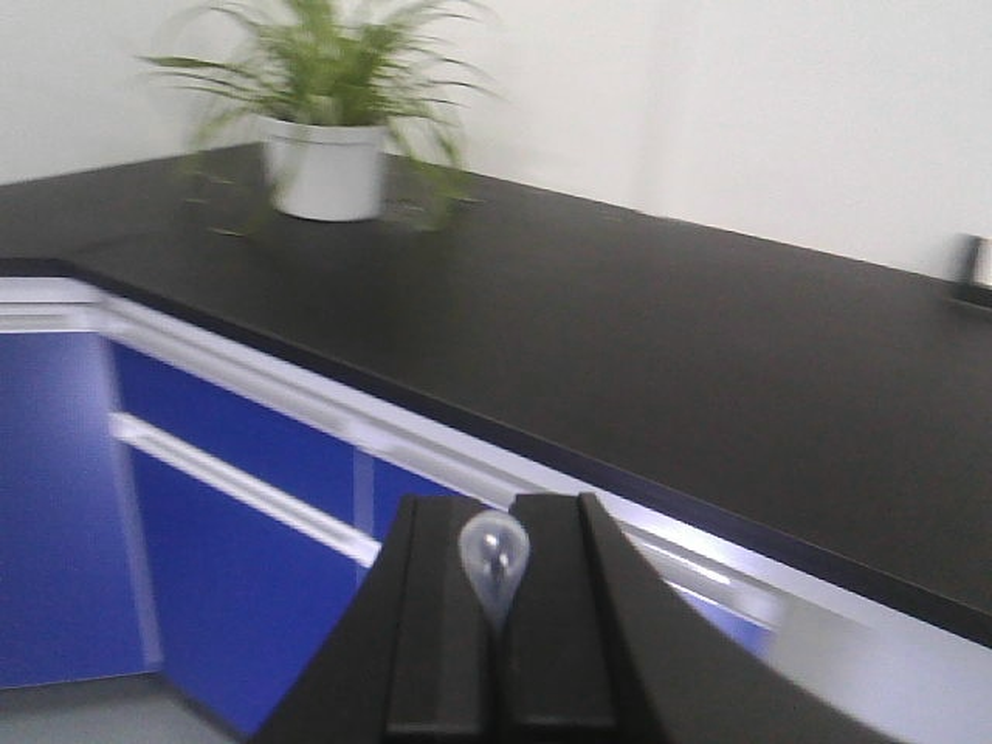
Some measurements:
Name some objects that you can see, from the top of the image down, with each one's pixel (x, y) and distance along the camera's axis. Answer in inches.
- black plastic object: [974, 287]; 38.0 in
- blue cabinet: [287, 453]; 31.5 in
- blue cabinet: [391, 484]; 28.9 in
- blue cabinet: [244, 599]; 36.9 in
- blue cabinet: [70, 606]; 40.0 in
- blue cabinet: [755, 637]; 23.0 in

